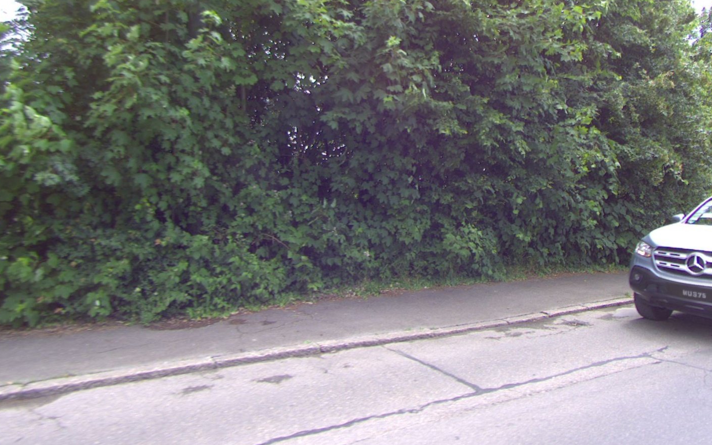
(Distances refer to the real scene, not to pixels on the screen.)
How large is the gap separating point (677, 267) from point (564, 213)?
374 centimetres

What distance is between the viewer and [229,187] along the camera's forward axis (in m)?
7.04

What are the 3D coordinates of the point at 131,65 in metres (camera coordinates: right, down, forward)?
(-2.12, -1.42, 4.64)

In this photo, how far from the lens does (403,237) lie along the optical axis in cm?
769

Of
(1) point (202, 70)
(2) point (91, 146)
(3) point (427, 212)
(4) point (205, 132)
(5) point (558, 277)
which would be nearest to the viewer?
(2) point (91, 146)

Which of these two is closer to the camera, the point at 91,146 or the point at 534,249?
the point at 91,146

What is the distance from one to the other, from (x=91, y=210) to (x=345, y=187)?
3.31 metres

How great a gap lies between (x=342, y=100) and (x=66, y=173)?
331 cm

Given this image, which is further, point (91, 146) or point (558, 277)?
point (558, 277)

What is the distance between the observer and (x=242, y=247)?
657 cm

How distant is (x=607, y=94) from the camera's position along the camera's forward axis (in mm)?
8899

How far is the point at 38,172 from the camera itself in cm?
438

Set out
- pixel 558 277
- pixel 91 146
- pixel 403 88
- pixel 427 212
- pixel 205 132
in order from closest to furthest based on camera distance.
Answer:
1. pixel 91 146
2. pixel 205 132
3. pixel 403 88
4. pixel 427 212
5. pixel 558 277

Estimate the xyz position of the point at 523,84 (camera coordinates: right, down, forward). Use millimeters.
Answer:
(2480, -1957, 7219)

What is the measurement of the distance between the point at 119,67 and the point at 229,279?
2669 mm

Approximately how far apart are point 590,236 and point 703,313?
3.25 metres

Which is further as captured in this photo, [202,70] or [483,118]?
[483,118]

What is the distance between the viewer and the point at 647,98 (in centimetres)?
971

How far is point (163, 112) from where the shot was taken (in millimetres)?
5030

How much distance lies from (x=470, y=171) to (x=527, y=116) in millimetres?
1680

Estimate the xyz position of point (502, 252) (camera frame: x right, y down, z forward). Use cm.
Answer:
(288, 57, 974)

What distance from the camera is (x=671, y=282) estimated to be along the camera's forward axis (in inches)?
247

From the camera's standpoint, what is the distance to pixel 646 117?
36.0ft
